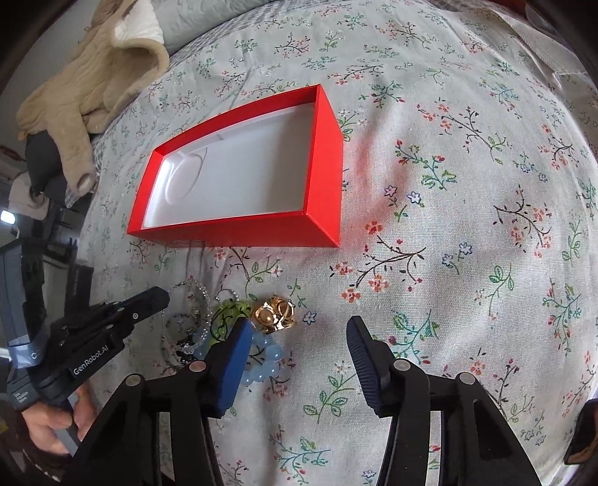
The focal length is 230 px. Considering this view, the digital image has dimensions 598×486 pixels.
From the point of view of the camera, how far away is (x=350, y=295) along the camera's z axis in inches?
5.55

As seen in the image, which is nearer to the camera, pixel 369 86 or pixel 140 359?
pixel 369 86

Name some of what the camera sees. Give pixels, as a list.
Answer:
- beige quilted garment [92,74]
- pale blue bead bracelet [261,359]

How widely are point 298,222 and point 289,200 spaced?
22mm

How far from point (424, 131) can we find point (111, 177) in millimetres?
579

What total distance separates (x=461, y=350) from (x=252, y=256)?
15.8 cm

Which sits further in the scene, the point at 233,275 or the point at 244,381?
the point at 233,275

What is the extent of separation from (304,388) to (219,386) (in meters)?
0.08

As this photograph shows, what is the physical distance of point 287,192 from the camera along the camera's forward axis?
124 mm

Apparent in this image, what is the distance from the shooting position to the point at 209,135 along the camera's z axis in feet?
0.53

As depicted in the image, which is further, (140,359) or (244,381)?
(140,359)

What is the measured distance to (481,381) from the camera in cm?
9.7

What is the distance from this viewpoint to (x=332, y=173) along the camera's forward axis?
0.13m

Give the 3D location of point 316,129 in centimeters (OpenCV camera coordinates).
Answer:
(0.8, -6.7, 10.2)

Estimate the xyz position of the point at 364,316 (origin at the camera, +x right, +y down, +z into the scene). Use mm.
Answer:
(39, 33, 135)

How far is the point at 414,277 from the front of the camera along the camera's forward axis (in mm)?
128

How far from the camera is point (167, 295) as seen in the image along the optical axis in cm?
18.2

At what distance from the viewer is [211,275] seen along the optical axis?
18.3 centimetres
